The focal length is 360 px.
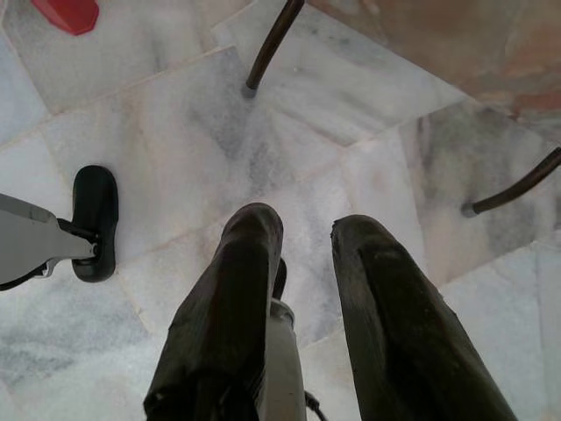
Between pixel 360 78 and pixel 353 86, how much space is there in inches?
0.79

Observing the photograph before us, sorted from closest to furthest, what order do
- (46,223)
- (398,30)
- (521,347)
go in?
(398,30) → (46,223) → (521,347)

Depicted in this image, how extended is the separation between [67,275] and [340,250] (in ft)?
2.20

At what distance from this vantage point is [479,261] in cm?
70.0

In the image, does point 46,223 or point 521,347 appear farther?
point 521,347

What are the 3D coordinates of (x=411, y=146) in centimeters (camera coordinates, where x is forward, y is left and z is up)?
(67.7, -25.5, 10.9)

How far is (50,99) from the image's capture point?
612mm

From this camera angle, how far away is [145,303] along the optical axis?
2.098 feet

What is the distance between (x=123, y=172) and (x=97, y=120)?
0.325 ft

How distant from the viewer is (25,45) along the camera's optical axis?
60.6 centimetres

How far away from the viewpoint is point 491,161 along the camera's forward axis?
694 mm

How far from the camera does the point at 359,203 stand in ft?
2.20

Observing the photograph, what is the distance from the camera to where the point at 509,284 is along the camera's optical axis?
709 millimetres

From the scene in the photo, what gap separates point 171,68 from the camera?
62.9cm

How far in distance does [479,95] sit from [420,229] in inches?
12.91

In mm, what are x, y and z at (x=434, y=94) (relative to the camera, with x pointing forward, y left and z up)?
(677, -300, 210)

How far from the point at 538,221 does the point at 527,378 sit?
325 mm

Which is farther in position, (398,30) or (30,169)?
(30,169)

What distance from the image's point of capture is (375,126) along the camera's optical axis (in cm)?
66.8

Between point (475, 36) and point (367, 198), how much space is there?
1.233ft

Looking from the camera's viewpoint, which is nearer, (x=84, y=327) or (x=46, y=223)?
(x=46, y=223)

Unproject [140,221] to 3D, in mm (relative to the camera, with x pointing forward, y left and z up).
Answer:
(635, 247, -31)

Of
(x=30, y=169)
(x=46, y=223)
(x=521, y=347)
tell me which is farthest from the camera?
(x=521, y=347)
